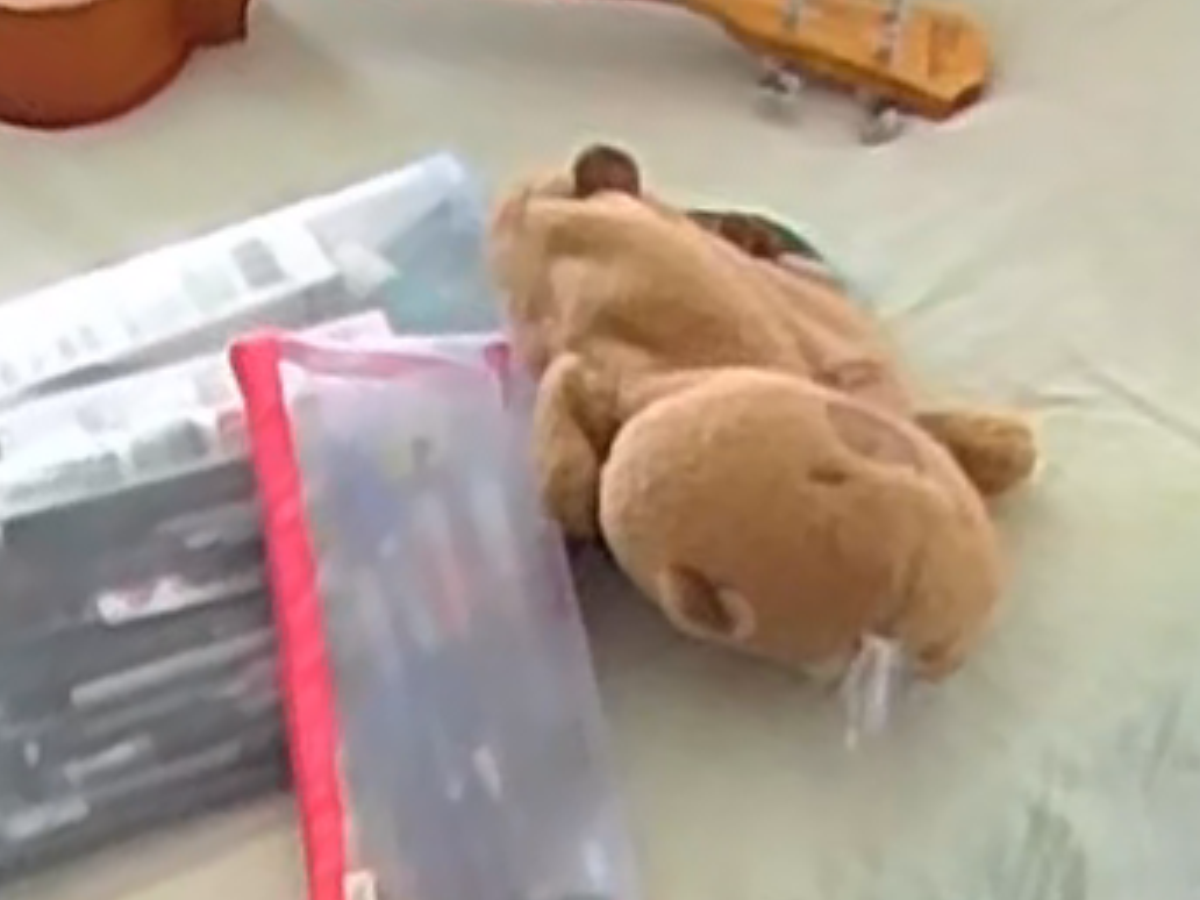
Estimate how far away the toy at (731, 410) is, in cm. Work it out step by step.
Edge pixels: (492, 225), (998, 605)
Physical size ≈ 20.7 cm
Size in the image = √((998 − 492)² + (605 − 225)²) = 633 px
Focal length ≈ 2410 px
Distance from the camera = focal length × physical size ÷ size in the image = 2410 × 20.7 ÷ 633 = 78.8 cm
